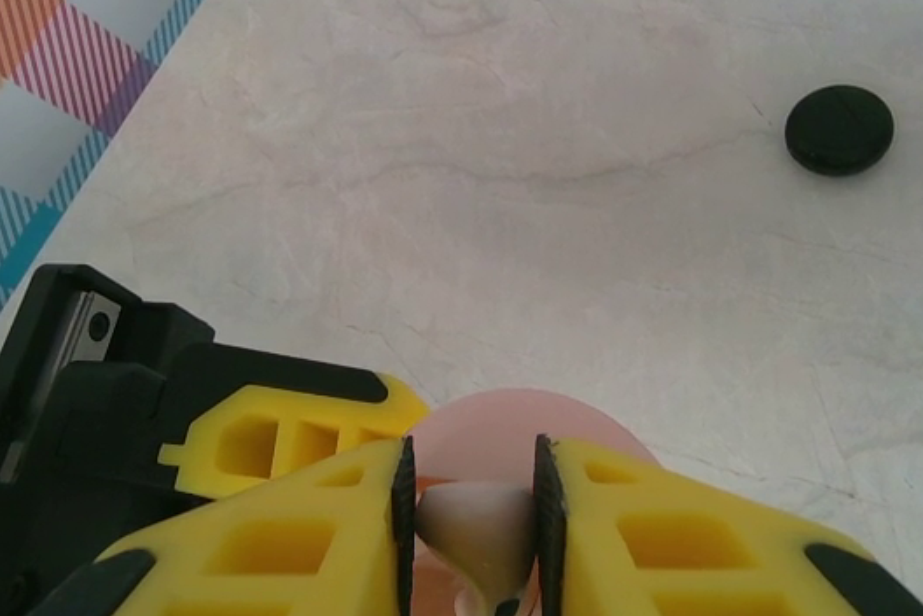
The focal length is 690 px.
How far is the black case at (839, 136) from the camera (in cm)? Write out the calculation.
True span ≈ 4.8 cm
Edge pixels: (839, 84), (839, 175)
Span in the image = 175 − 84 = 91 px
Distance = focal length × true span ÷ span in the image = 690 × 4.8 ÷ 91 = 36.4 cm
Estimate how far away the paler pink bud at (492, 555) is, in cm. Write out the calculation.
True span ≈ 1.3 cm
Edge pixels: (436, 555), (534, 555)
Span in the image = 534 − 436 = 98 px
Distance = focal length × true span ÷ span in the image = 690 × 1.3 ÷ 98 = 9.2 cm
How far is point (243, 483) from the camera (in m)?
0.117
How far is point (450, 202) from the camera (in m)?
0.447
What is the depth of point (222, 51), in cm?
60.7
